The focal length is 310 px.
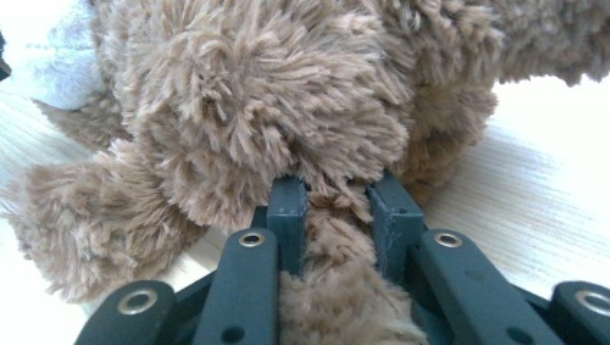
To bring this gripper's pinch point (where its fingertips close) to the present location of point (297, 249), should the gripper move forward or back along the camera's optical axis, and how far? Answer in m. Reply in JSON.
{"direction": "back", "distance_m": 0.034}

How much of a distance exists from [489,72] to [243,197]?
0.078 meters

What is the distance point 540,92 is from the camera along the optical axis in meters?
0.159

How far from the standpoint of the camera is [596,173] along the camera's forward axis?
12.5 cm

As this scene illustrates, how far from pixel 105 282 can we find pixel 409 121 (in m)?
0.132

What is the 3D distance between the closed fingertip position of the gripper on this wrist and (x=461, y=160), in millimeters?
74

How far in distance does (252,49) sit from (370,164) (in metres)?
0.045

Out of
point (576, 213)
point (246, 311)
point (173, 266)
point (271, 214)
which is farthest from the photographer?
point (173, 266)

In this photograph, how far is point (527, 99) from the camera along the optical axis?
0.519 feet

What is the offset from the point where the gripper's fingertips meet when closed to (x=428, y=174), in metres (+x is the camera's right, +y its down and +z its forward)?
(0.039, -0.008, 0.008)

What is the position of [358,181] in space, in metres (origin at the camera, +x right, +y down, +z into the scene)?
(0.016, 0.002, 0.091)

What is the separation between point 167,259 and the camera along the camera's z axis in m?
0.145

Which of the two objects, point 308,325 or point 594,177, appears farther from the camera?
point 594,177

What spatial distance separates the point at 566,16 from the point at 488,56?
0.68 inches

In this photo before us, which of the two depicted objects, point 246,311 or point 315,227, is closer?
point 246,311

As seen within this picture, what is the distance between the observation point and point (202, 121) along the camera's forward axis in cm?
8.8

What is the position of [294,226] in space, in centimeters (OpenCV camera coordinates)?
(-0.2, 1.3, 7.7)

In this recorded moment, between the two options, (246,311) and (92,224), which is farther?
(92,224)

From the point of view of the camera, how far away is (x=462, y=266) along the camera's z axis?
0.063 m

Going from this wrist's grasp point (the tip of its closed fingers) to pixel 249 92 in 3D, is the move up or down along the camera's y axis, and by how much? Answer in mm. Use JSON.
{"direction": "up", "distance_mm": 30}

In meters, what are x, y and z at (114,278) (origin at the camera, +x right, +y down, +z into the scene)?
(-0.078, 0.043, 0.128)

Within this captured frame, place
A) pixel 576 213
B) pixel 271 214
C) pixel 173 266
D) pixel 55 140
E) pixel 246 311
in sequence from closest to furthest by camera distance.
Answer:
pixel 246 311
pixel 271 214
pixel 576 213
pixel 173 266
pixel 55 140

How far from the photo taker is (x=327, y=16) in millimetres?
83

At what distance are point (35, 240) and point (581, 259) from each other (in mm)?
205

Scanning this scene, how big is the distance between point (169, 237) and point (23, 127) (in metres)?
0.279

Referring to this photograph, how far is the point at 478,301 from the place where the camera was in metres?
0.054

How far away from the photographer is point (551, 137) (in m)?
0.141
